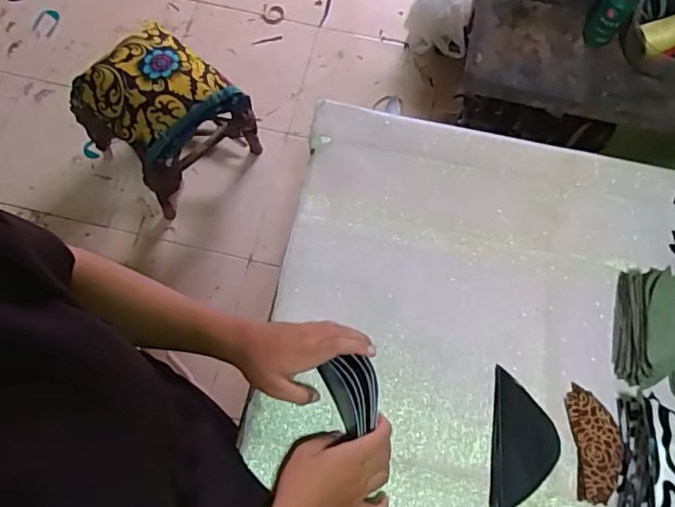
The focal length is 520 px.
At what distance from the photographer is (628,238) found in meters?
0.663

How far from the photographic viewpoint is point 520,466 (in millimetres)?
555

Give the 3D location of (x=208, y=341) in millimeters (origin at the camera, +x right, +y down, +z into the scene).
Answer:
(-129, 88, 524)

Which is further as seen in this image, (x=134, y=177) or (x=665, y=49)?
(x=134, y=177)

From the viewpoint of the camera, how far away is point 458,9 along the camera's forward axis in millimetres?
1522

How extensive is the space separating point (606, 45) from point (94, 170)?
1.326 m

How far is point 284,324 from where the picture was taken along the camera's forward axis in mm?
591

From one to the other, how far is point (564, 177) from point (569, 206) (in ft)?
0.127

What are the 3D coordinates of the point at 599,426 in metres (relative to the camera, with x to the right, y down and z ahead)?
(0.283, 0.187, 0.566)

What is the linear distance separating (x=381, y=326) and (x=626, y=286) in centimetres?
29.9

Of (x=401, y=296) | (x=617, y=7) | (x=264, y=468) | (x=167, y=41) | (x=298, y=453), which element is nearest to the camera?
(x=298, y=453)

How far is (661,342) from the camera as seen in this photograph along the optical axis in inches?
21.77

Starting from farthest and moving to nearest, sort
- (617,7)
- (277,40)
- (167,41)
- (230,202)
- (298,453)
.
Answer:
(277,40) → (230,202) → (167,41) → (617,7) → (298,453)

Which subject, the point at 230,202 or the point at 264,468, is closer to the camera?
the point at 264,468

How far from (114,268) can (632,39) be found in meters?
0.734

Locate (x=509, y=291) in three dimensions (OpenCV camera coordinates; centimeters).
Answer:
(20.8, 4.6, 63.4)

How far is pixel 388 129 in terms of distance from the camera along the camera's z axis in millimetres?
692

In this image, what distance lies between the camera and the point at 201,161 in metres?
1.548

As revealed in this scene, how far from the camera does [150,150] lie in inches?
46.09

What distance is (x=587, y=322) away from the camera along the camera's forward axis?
620 mm

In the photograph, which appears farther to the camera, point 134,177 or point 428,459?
point 134,177

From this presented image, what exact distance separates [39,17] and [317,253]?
1.621 meters

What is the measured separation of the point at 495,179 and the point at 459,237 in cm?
9.4
